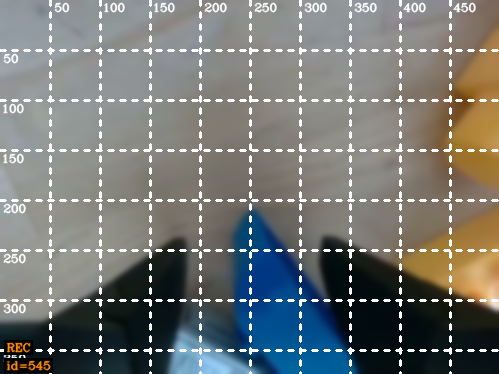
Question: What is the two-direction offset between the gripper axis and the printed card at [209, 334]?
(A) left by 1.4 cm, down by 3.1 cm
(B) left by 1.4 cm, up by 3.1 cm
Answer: (A) left by 1.4 cm, down by 3.1 cm

